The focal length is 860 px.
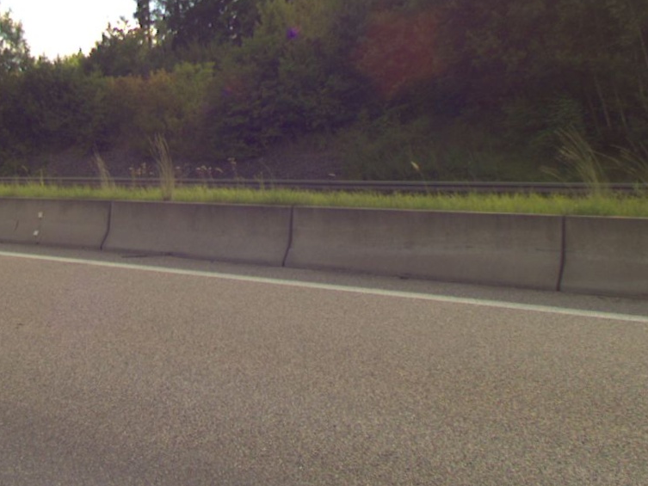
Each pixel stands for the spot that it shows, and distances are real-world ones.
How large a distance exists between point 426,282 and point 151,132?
34726 millimetres

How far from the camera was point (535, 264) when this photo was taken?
10.3 m

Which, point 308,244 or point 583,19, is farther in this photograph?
point 583,19

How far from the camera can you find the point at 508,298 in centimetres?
961

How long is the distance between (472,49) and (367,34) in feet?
23.8

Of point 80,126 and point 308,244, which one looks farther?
point 80,126

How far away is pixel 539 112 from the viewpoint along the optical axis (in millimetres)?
36297

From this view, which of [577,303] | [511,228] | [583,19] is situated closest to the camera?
[577,303]

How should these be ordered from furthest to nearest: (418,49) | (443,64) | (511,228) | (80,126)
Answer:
1. (80,126)
2. (418,49)
3. (443,64)
4. (511,228)

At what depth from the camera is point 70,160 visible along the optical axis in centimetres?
4765

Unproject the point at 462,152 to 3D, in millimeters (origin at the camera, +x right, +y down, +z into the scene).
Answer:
(5298, -3516, 35583)

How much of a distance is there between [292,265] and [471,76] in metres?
28.1

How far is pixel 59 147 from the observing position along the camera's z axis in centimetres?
4877

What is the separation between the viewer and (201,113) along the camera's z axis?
41402 mm

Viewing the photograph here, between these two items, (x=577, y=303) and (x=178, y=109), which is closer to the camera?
(x=577, y=303)

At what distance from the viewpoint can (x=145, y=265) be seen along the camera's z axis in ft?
39.6

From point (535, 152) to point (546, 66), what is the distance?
13.5ft

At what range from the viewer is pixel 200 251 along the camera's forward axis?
1259 cm

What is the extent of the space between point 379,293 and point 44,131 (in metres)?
42.5

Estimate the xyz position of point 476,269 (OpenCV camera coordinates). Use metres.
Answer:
(1.69, 0.27, 10.59)

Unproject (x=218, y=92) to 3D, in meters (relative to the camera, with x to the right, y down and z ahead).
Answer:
(-5.18, -7.18, 41.95)

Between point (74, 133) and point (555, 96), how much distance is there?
2654 centimetres

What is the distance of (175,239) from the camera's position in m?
12.9
